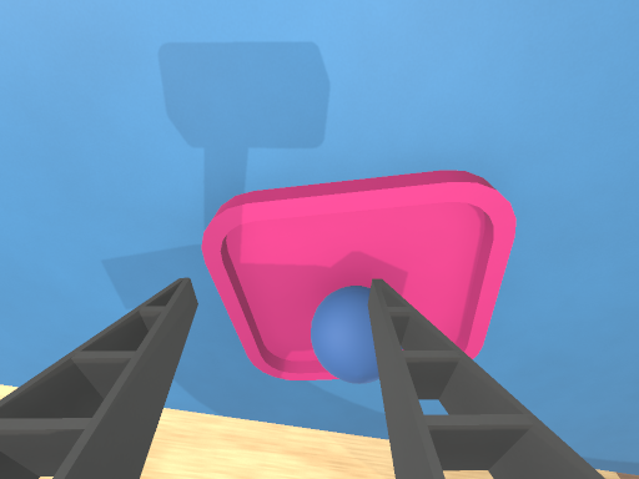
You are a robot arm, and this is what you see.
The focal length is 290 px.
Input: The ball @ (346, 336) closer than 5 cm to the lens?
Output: nope
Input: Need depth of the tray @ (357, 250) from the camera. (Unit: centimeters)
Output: The tray @ (357, 250) sits about 13.0 cm away.
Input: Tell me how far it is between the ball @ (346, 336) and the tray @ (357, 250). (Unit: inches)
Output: 1.5 in
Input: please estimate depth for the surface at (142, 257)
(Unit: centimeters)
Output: That's 14.1 cm.
